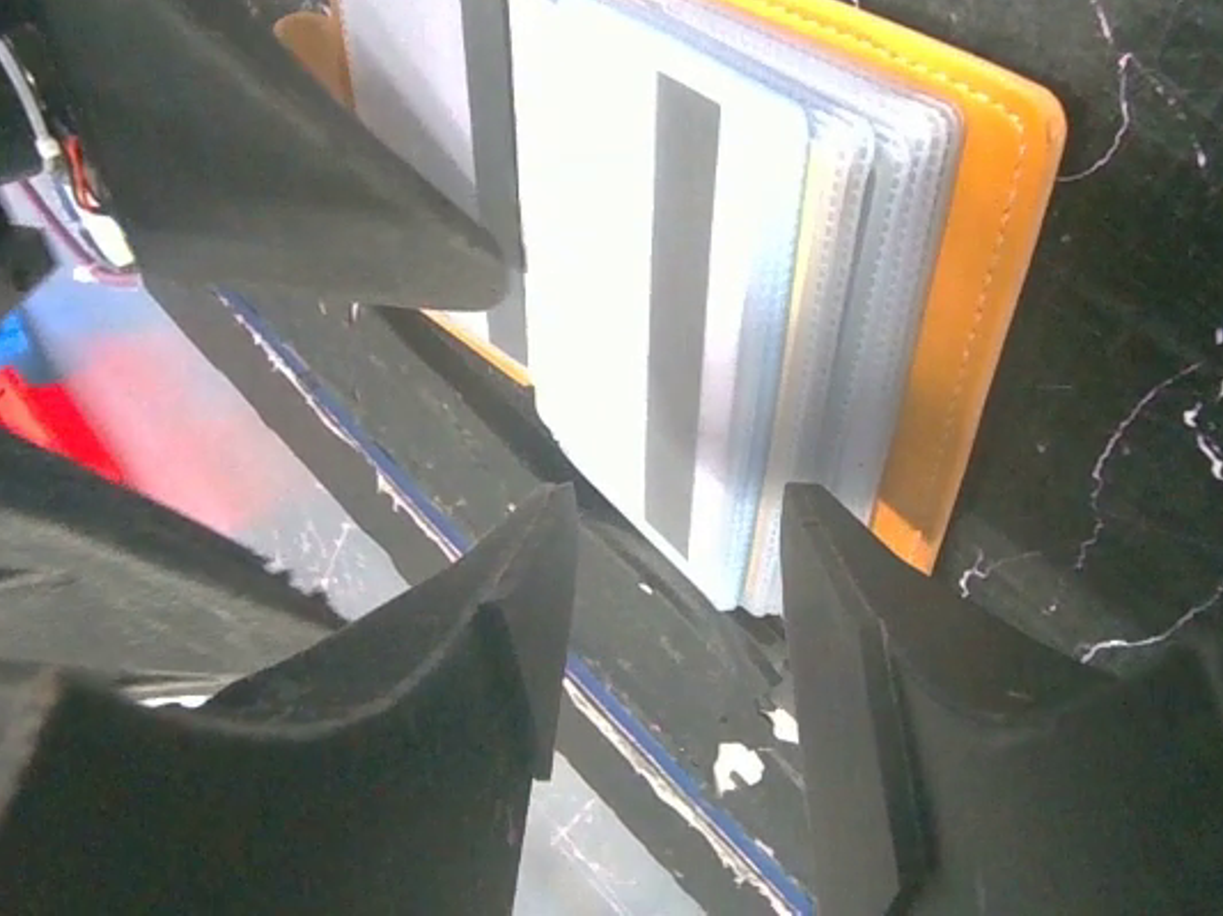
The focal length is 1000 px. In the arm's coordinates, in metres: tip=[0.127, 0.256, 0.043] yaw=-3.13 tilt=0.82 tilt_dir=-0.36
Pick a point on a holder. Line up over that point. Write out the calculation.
Holder: at (992, 274)
Spot straight below the gripper: (722, 471)
Error right in the picture ≈ 0.028 m
Error up in the picture ≈ 0.038 m
Picture right, in the arm's axes = (cos(yaw), sin(yaw)) = (cos(-3.13), sin(-3.13)) = (-1.000, -0.012)
Picture up, in the arm's axes = (-sin(yaw), cos(yaw)) = (0.012, -1.000)
Move = error right × picture right + error up × picture up = 0.028 × (-1.000, -0.012) + 0.038 × (0.012, -1.000) = (-0.028, -0.038) m
New position = tip + move = (0.127, 0.256) + (-0.028, -0.038) = (0.099, 0.218) m
Length of the move = √((-0.028)² + (-0.038)²) = 0.047 m
Lined up before moving (within 0.02 m)? 0.047 ≥ 0.02, so no
